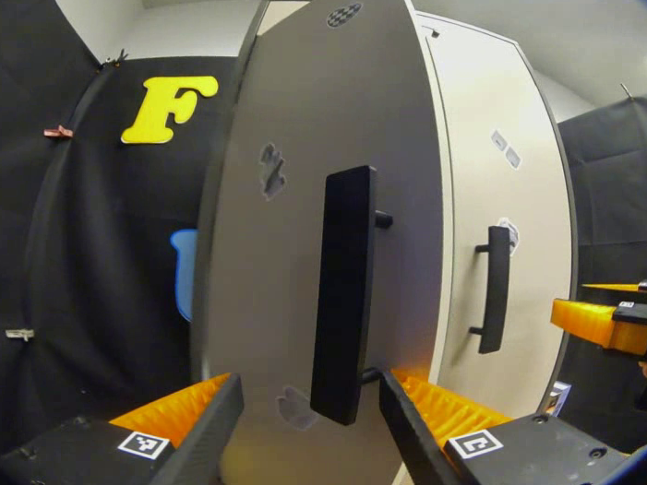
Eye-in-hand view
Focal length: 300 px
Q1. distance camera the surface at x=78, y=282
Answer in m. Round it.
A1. 0.70

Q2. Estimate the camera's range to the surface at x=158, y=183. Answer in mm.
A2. 830

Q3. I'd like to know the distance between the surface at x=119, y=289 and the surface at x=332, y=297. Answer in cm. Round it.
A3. 89

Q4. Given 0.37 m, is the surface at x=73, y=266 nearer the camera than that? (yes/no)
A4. No.

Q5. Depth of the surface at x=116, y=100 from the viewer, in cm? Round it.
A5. 79

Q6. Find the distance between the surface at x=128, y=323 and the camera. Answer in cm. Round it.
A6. 76

